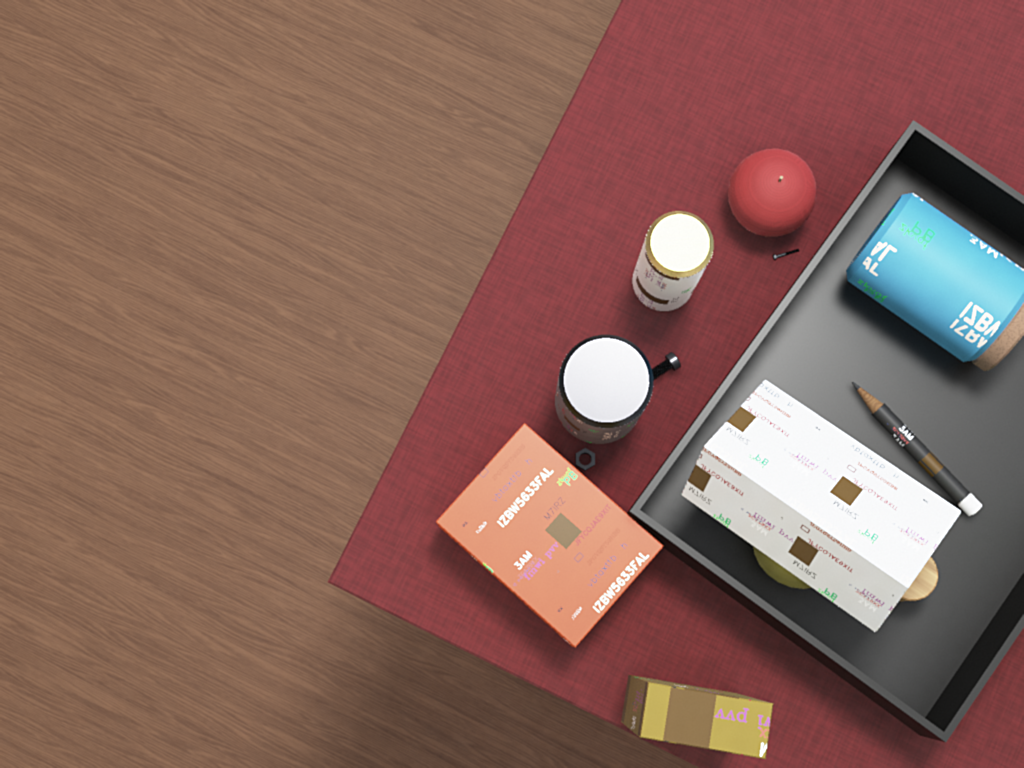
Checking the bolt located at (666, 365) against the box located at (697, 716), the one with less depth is the box.
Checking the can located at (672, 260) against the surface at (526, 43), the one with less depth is the can located at (672, 260).
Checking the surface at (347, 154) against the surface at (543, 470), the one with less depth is the surface at (543, 470).
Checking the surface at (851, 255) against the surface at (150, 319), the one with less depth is the surface at (851, 255).
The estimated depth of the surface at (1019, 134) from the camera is 1.32 metres.
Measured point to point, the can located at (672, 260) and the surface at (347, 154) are 0.99 metres apart.
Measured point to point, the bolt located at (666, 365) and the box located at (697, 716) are 0.33 metres apart.
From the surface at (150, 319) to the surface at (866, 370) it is 1.09 metres.
